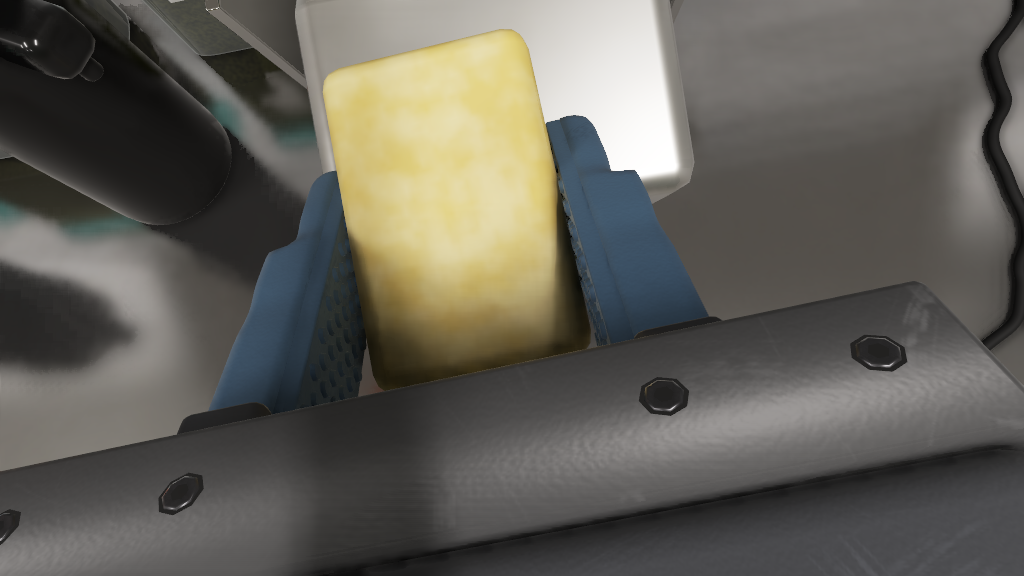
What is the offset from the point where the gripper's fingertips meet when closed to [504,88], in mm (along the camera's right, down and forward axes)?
(11, -14, -26)

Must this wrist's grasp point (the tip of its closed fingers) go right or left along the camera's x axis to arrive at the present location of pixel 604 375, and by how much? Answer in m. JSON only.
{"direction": "right", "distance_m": 0.022}

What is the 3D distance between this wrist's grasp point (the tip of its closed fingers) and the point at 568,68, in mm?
142

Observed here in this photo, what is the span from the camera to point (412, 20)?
0.271 meters

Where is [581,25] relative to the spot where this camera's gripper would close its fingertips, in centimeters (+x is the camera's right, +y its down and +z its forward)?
(4.3, -8.7, 11.7)

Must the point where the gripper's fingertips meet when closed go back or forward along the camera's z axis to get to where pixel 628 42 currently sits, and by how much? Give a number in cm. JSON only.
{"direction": "forward", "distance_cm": 11.6}

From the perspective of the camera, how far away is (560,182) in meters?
0.122

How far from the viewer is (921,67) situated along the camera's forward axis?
0.580 m

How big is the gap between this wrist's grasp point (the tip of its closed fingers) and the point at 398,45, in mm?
151

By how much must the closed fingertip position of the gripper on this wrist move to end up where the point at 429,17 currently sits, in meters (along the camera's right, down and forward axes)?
(-0.023, -0.093, 0.121)

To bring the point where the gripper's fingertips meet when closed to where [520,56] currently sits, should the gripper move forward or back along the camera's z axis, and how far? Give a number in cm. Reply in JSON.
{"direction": "back", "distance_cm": 2.5}

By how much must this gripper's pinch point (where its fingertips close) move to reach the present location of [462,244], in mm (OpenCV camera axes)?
(3, 18, -29)

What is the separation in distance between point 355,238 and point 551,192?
0.132ft

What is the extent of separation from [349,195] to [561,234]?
4.3 centimetres

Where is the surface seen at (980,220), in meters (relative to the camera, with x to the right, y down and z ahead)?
(0.408, -0.059, 0.538)

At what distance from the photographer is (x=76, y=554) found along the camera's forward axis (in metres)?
0.061

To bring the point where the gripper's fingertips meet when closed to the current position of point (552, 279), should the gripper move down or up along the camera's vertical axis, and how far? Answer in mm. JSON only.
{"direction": "down", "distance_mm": 25}

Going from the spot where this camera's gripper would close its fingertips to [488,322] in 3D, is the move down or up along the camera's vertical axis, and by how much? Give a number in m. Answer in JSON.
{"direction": "down", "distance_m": 0.033}

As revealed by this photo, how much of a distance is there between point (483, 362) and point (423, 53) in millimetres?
64

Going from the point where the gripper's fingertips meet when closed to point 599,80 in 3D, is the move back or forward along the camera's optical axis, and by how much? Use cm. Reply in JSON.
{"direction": "forward", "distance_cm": 11.8}
